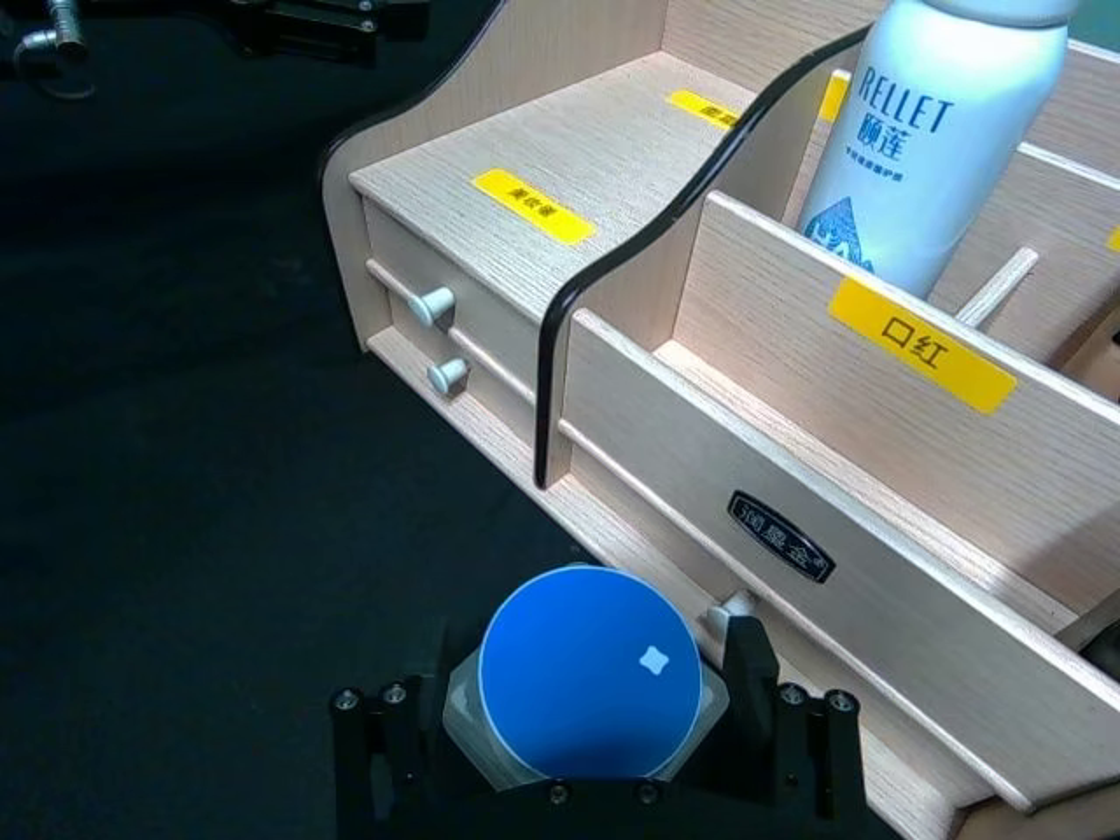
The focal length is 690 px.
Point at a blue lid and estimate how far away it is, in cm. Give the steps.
Pixel: (588, 660)
Edge pixels: (480, 672), (700, 672)
Apparent span = 700 - 480 = 220 px
True span ≈ 5.2 cm
Distance from the camera = focal length × true span / apparent span = 690 × 5.2 / 220 = 16.3 cm
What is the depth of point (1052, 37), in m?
0.15
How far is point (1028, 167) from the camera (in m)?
0.19
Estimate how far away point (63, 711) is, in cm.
20.3
